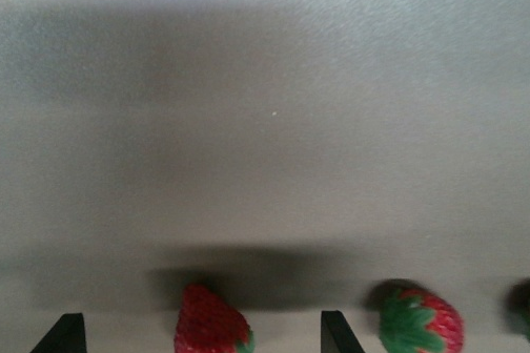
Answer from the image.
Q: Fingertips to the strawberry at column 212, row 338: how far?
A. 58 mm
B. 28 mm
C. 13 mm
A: C
